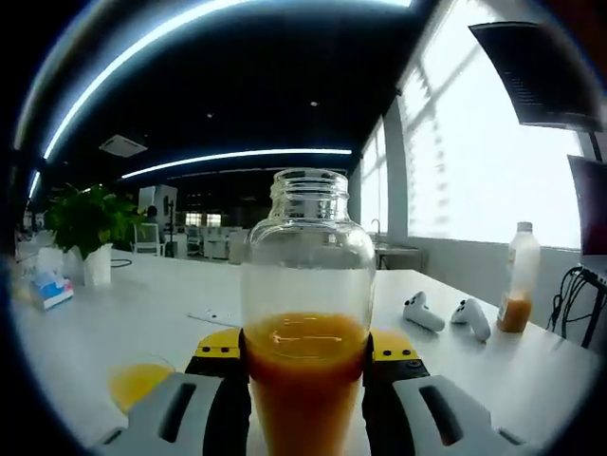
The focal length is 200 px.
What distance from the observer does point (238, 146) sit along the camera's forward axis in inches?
143.68

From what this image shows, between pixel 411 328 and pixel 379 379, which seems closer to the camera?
pixel 379 379

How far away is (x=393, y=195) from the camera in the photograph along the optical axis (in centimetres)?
227.7

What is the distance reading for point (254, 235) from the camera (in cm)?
8.5

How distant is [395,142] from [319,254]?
2564 mm

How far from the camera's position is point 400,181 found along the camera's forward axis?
6.712 feet

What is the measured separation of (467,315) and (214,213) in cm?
512.4

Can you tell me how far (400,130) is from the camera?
1939 mm

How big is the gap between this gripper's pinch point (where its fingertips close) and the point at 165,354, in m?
0.26

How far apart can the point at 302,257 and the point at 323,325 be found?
0.03m

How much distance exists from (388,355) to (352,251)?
0.05m

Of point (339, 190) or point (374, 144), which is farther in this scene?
point (374, 144)

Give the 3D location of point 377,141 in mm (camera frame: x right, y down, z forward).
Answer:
(1075, -1537, 2927)

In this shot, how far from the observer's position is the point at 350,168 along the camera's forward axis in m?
4.80

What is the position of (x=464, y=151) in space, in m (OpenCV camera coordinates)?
(0.990, -0.543, 0.951)

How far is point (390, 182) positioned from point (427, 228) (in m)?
1.05

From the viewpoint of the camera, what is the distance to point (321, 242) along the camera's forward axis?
76 mm

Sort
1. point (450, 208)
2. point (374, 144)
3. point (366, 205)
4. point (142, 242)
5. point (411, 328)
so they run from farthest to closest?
point (366, 205) > point (374, 144) > point (142, 242) > point (450, 208) > point (411, 328)

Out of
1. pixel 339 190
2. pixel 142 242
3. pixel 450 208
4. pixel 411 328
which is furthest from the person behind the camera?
pixel 142 242

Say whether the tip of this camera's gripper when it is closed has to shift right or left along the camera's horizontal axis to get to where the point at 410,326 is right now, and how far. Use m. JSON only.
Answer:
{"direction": "right", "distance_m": 0.182}

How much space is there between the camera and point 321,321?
0.07 meters

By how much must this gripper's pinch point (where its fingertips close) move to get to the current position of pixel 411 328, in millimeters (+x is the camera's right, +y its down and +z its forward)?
(179, 125, 197)

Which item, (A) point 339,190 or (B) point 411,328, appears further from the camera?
(B) point 411,328

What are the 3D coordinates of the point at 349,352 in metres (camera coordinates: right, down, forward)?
(0.016, 0.052, 0.077)

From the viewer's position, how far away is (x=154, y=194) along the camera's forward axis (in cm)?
387.4

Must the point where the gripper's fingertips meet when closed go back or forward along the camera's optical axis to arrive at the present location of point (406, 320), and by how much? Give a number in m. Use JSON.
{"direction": "forward", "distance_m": 0.234}

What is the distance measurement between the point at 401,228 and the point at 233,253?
1.96m
